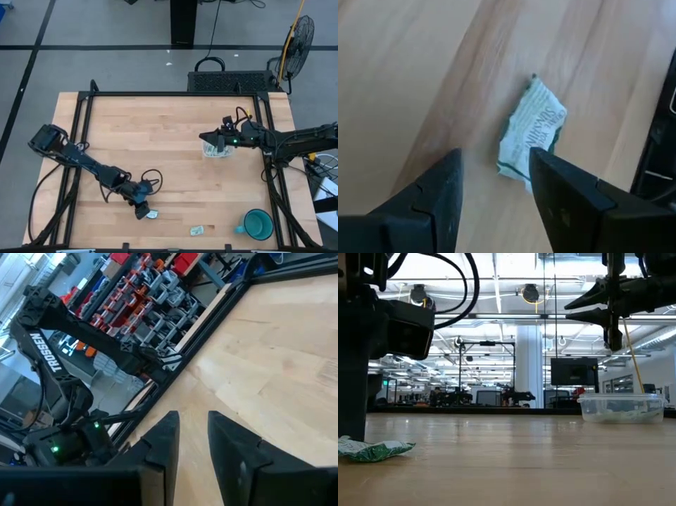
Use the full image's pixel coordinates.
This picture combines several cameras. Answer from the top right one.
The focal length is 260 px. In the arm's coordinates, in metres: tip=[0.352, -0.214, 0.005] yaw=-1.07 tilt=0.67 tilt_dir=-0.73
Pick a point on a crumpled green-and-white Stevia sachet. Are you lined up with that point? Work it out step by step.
Crumpled green-and-white Stevia sachet: at (534, 133)
Going straight down, the gripper lands at: (493, 155)
Gap right in the picture ≈ 0.019 m
Gap up in the picture ≈ 0.008 m
Picture right, in the arm's axes = (cos(yaw), sin(yaw)) = (cos(-1.07), sin(-1.07)) = (0.480, -0.877)
Picture up, in the arm's axes = (-sin(yaw), cos(yaw)) = (0.877, 0.480)
Move = gap right * picture right + gap up * picture up = 0.019 * (0.480, -0.877) + 0.008 * (0.877, 0.480) = (0.016, -0.013) m
Goal = tip + move = (0.352, -0.214) + (0.016, -0.013) = (0.368, -0.227) m
Length of the move = sqrt(0.016^2 + (-0.013)^2) = 0.021 m
Lined up (within 0.02 m)? 0.021 >= 0.02, so no
